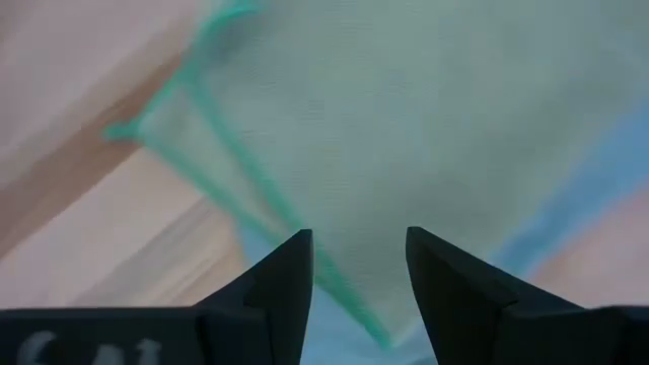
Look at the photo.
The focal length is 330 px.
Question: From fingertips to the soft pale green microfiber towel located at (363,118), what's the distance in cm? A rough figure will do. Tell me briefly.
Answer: Around 9 centimetres, I'd say.

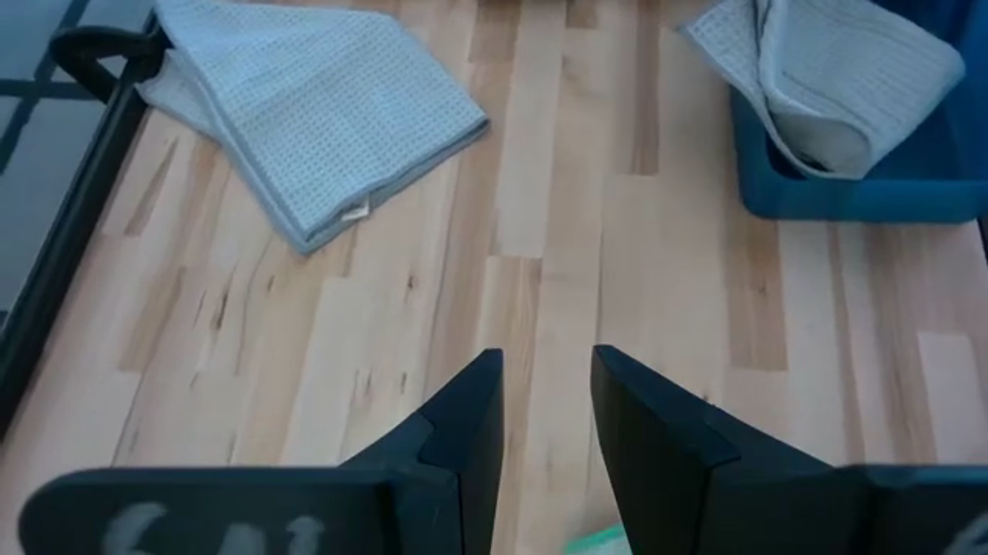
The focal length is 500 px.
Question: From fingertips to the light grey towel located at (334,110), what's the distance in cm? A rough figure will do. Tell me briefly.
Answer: Around 42 centimetres, I'd say.

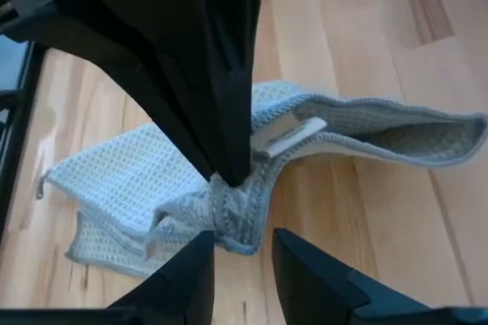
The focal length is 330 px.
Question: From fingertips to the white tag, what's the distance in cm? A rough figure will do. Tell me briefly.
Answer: Around 5 centimetres, I'd say.

